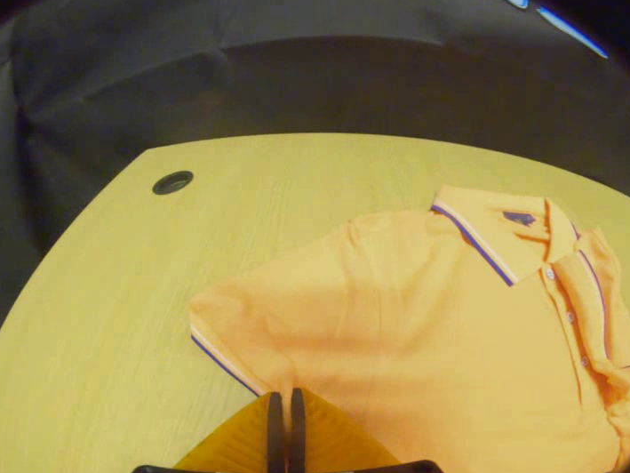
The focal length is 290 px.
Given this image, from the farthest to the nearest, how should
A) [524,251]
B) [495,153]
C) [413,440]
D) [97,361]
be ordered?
1. [495,153]
2. [524,251]
3. [97,361]
4. [413,440]

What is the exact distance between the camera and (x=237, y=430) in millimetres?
85

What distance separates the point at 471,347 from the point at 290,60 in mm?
446

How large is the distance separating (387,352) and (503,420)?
0.104 meters

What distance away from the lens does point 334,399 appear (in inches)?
5.36

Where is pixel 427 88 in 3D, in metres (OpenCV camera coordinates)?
(0.174, -0.259, 0.353)

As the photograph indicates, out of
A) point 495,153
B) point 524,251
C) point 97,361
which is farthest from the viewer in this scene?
point 495,153

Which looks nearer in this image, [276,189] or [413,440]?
[413,440]

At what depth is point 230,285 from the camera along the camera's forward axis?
19.0 cm

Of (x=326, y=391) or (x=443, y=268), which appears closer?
(x=326, y=391)

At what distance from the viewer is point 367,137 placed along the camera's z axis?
1.372 ft

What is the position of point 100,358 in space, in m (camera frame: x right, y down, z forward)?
(-0.161, 0.099, 0.150)

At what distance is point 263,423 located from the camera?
91 millimetres

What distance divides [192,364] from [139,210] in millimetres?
240

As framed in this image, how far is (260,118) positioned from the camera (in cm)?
42.3

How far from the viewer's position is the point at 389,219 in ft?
0.795

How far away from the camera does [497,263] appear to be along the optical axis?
0.203m

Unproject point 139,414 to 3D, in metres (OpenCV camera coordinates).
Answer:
(-0.110, 0.125, 0.120)

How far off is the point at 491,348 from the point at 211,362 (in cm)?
19.1

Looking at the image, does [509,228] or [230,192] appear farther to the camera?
[230,192]

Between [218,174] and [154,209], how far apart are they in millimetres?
98

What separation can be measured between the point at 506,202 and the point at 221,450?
339 mm

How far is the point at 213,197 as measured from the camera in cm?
30.6
